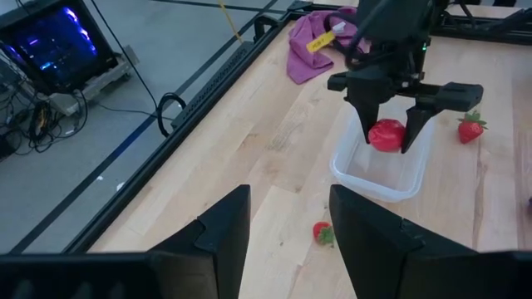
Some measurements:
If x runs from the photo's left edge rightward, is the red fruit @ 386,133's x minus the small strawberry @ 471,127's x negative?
yes
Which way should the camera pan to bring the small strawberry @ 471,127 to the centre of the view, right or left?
right
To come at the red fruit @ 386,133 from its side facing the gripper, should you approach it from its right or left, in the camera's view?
left
